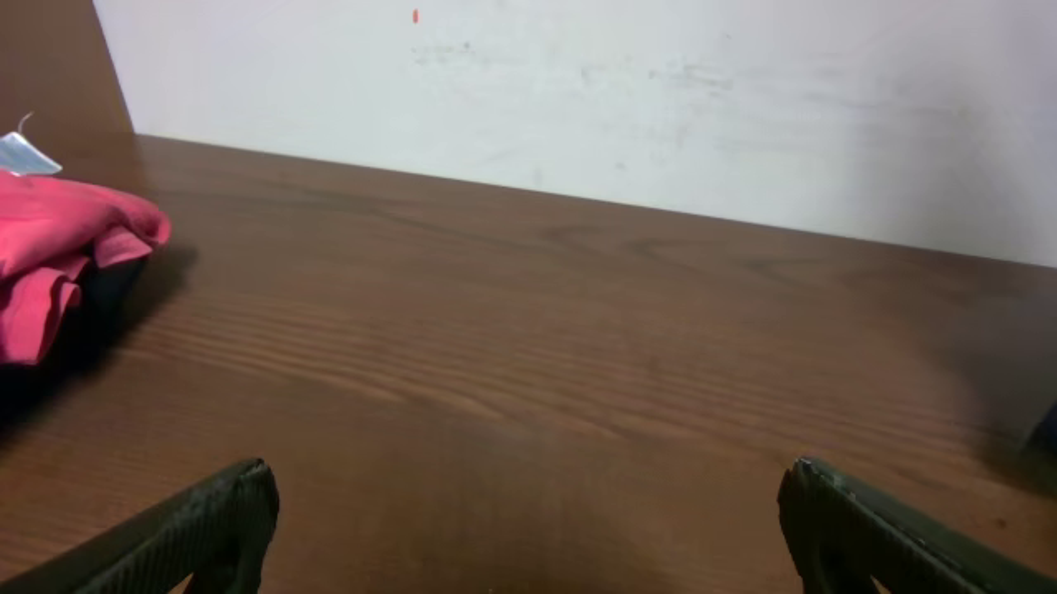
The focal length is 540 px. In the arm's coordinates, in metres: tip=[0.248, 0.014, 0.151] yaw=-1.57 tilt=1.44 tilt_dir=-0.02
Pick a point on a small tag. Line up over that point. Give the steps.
Small tag: at (23, 159)
Where the gripper would land: below the picture
Gap right in the picture ≈ -0.325 m
Gap up in the picture ≈ 0.277 m
Picture right, in the arm's axes = (cos(yaw), sin(yaw)) = (cos(-1.57), sin(-1.57)) = (0.001, -1.000)
Picture up, in the arm's axes = (-sin(yaw), cos(yaw)) = (1.000, 0.001)
Move = gap right × picture right + gap up × picture up = -0.325 × (0.001, -1.000) + 0.277 × (1.000, 0.001) = (0.277, 0.325) m
Goal = tip + move = (0.248, 0.014) + (0.277, 0.325) = (0.525, 0.339) m
Distance to move = √(0.277² + 0.325²) = 0.427 m
Lined up before the move (within 0.02 m)? 0.427 ≥ 0.02, so no
